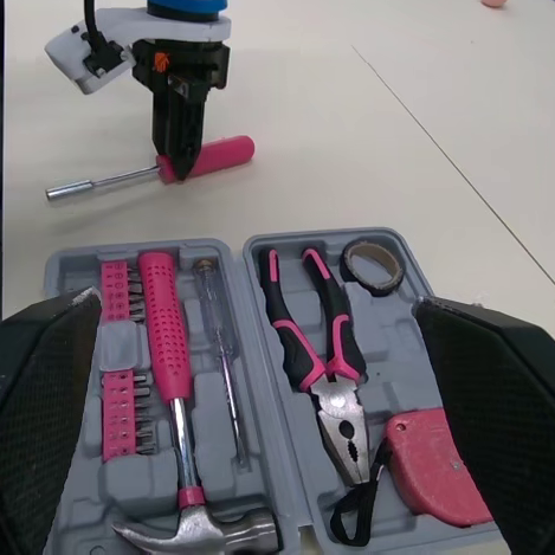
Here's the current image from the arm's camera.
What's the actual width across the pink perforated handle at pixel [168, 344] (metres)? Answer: 0.021 metres
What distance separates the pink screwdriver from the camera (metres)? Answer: 0.384 metres
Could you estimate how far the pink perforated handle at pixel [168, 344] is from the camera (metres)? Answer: 0.265 metres
